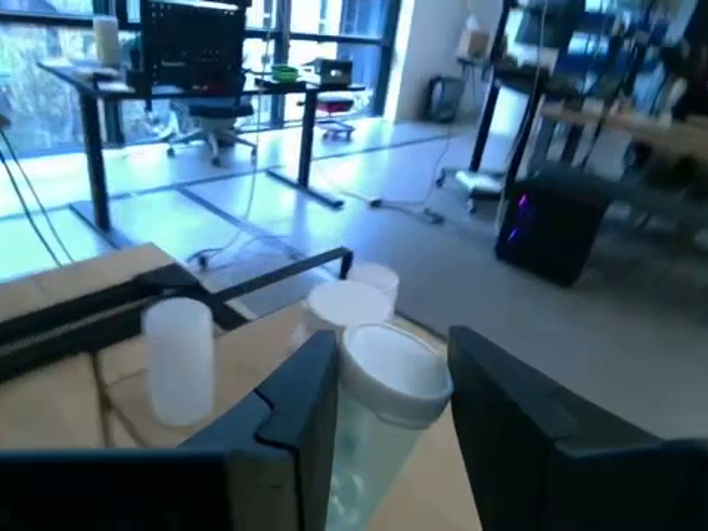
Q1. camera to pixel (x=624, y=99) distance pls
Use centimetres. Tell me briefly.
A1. Relative to the camera, pixel (x=624, y=99) sits at a depth of 296.7 cm.

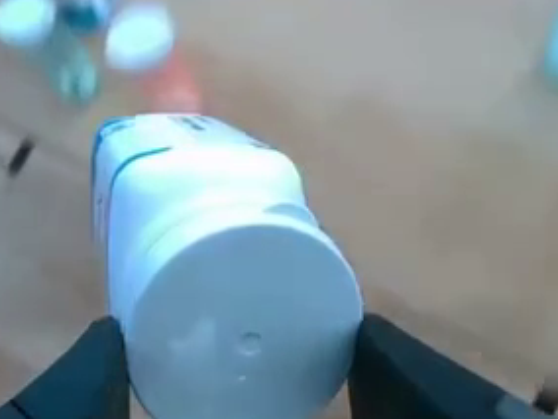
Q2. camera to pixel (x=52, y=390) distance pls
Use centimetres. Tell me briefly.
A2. Relative to the camera, pixel (x=52, y=390) sits at a depth of 7.3 cm.

